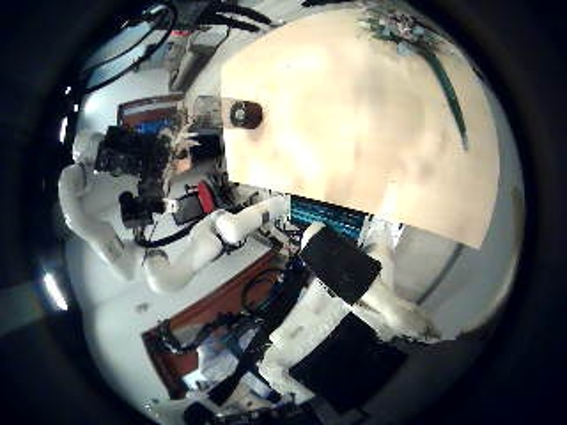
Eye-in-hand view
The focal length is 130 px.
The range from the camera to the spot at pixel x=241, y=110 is 40.6 centimeters.
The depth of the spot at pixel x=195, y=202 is 209.8 centimeters.
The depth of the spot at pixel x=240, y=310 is 148.2 centimeters.
